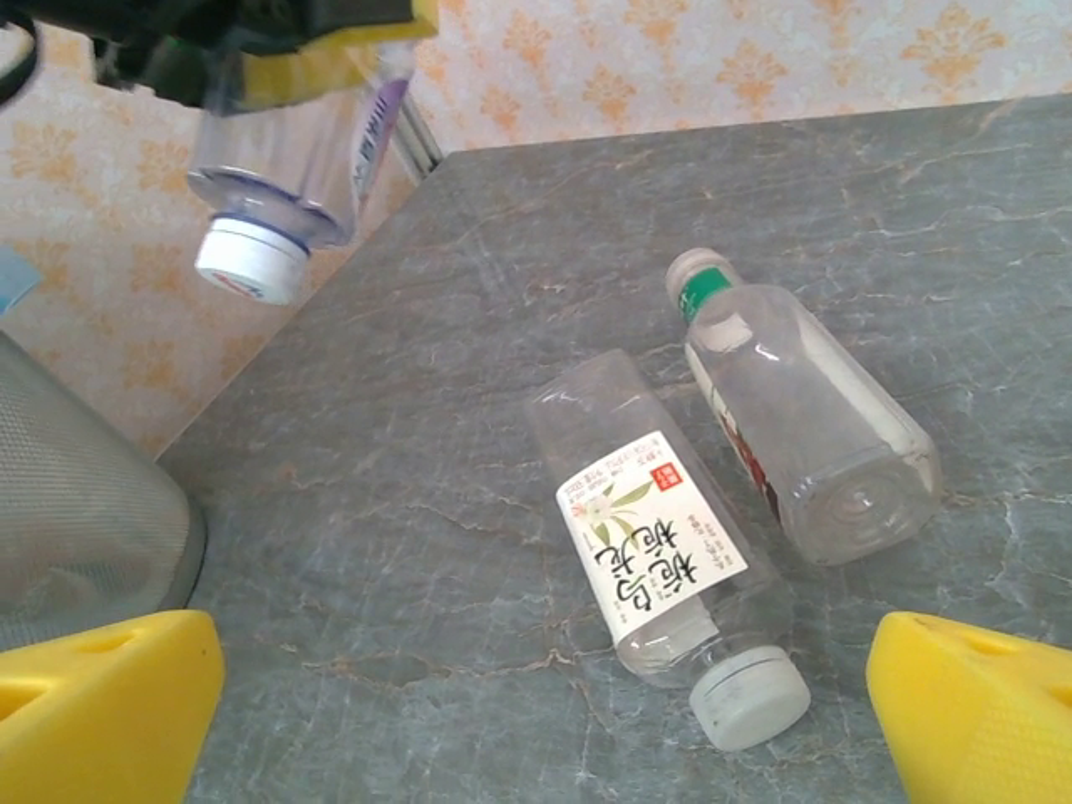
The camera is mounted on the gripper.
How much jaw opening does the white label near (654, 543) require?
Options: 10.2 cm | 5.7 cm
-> 5.7 cm
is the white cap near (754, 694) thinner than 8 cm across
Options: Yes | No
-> Yes
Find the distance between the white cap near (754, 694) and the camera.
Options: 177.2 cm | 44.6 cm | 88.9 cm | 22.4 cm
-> 22.4 cm
